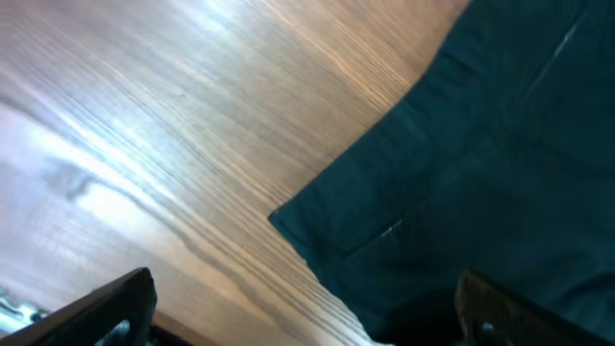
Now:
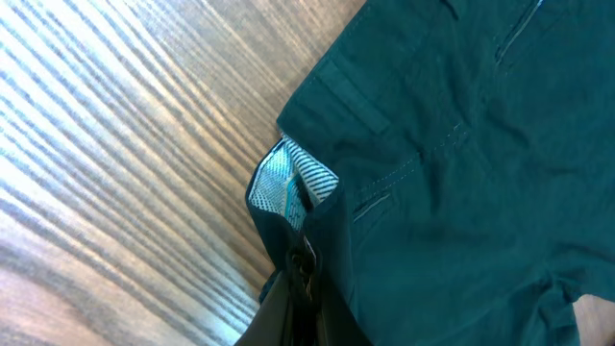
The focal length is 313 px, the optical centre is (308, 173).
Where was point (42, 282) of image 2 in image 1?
[227, 274]
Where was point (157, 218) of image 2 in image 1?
[269, 245]
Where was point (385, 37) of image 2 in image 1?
[371, 141]
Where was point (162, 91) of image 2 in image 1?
[264, 190]
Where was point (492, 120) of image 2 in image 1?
[470, 170]
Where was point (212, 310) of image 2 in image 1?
[301, 292]
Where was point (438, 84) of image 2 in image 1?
[415, 157]
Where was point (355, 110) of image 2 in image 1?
[361, 182]
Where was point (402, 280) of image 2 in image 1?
[422, 280]
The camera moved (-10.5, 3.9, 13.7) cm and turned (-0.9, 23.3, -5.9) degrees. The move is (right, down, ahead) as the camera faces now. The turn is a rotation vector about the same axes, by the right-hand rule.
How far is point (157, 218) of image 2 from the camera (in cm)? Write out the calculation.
In image 1: (269, 245)
Lens distortion: small
Without the rotation = (269, 245) rotated by (0.9, -23.3, 5.9) degrees = (116, 238)
Disparity in x = 116 - 157 = -41 px
Pixels from centre = 116 - 308 = -192 px
Depth = (focal length × move right - pixels from centre × move ahead) / disparity = (313 × (-10.5) - (-192) × 13.7) / (-41) = (-3286.5 - (-2630.4)) / (-41) = -656.1 / (-41) = 16.0 cm
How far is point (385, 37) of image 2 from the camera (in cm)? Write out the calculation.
In image 1: (371, 141)
Lens distortion: small
Without the rotation = (371, 141) rotated by (0.9, -23.3, 5.9) degrees = (245, 136)
Disparity in x = 245 - 385 = -140 px
Pixels from centre = 245 - 308 = -63 px
Depth = (focal length × move right - pixels from centre × move ahead) / disparity = (313 × (-10.5) - (-63) × 13.7) / (-140) = (-3286.5 - (-863.1)) / (-140) = -2423.4 / (-140) = 17.3 cm
